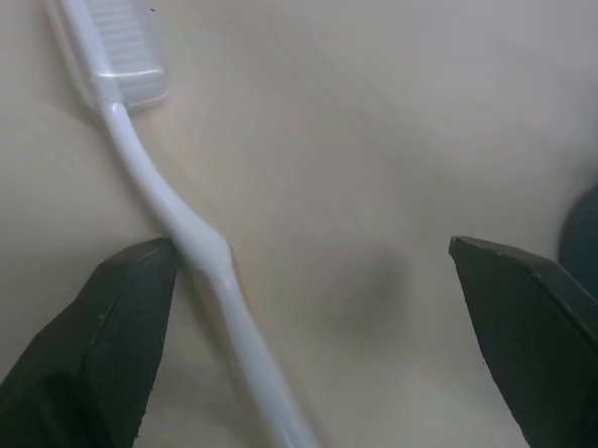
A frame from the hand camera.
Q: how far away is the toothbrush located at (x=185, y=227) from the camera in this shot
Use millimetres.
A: That's 92 millimetres.
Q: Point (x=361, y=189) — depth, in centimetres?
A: The depth is 10.9 centimetres.
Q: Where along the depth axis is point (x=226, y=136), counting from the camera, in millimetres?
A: I'd say 102 millimetres.
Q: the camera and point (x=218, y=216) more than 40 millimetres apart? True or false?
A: True
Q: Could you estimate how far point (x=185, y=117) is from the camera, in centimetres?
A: 10.0 centimetres from the camera.
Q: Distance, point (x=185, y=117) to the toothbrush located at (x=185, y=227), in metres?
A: I'd say 0.029 metres.
